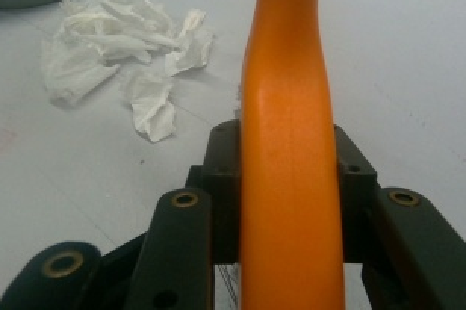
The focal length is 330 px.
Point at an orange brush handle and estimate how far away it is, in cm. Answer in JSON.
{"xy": [291, 254], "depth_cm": 6.9}
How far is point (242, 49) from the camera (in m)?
0.27
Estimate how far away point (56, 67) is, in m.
0.25
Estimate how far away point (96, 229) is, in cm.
18.6
